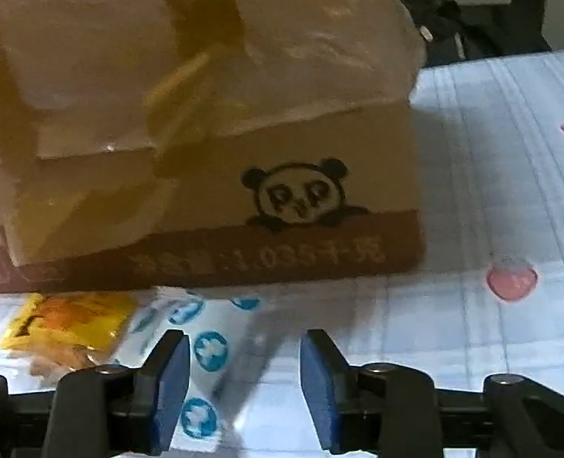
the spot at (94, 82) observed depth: 238 mm
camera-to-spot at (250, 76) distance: 226 mm
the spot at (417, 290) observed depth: 264 mm
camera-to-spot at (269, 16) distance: 212 mm
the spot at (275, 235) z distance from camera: 275 mm
